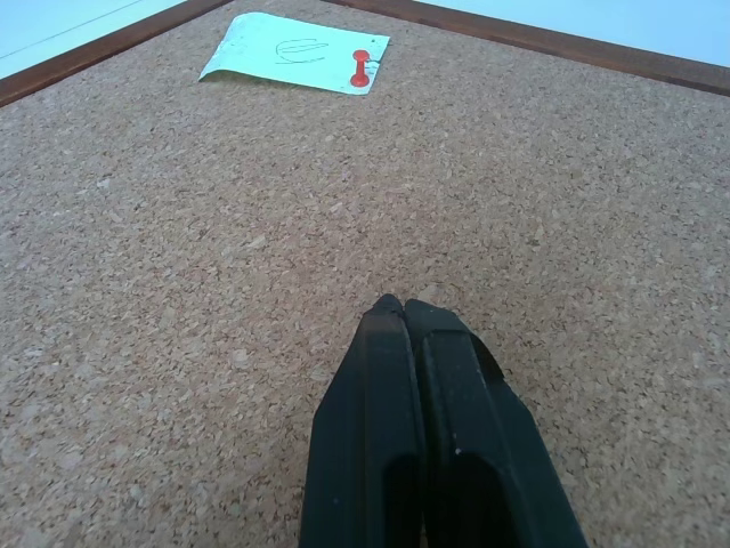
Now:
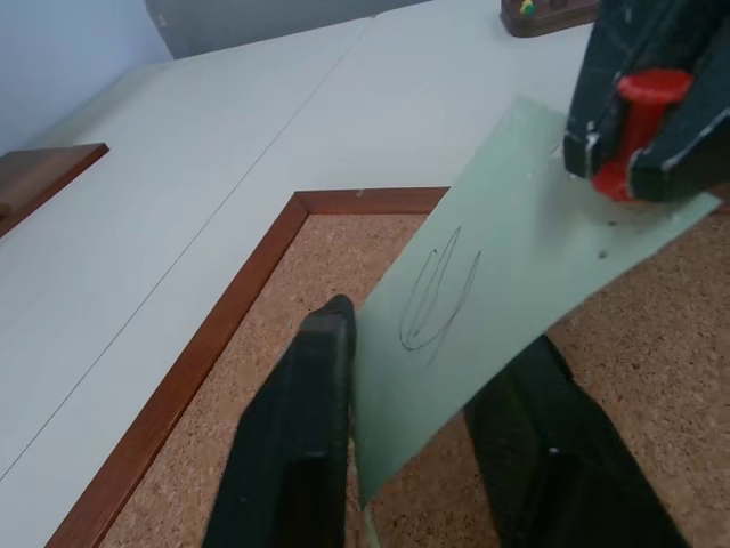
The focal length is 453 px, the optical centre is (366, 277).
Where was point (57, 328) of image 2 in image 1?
[16, 20]
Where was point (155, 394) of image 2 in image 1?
[70, 52]
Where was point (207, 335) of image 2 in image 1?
[131, 32]
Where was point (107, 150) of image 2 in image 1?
out of view
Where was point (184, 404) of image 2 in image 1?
[88, 62]
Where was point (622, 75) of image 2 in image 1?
moved
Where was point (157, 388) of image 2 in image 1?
[73, 50]
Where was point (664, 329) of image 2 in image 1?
[459, 104]
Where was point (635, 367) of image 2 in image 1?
[421, 115]
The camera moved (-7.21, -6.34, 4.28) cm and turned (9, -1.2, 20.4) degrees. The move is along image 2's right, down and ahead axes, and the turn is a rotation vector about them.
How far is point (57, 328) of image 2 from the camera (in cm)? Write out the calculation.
Match in image 1: (16, 20)
Lens distortion: small
Corrected for the turn = (16, 20) rotated by (-9, 1.2, -20.4) degrees = (-3, 232)
Shift in y = 232 − 328 = -96 px
Pixels from centre = 232 − 277 = -45 px
Depth = (focal length × move down − pixels from centre × move ahead) / shift = (453 × (-6.34) − (-45) × 4.28) / (-96) = (-2872.02 − (-192.6)) / (-96) = -2679.42 / (-96) = 27.9 cm
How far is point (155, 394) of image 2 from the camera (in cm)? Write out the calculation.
Match in image 1: (70, 52)
Lens distortion: small
Corrected for the turn = (70, 52) rotated by (-9, 1.2, -20.4) degrees = (52, 242)
Shift in y = 242 − 394 = -152 px
Pixels from centre = 242 − 277 = -35 px
Depth = (focal length × move down − pixels from centre × move ahead) / shift = (453 × (-6.34) − (-35) × 4.28) / (-152) = (-2872.02 − (-149.8)) / (-152) = -2722.22 / (-152) = 17.9 cm
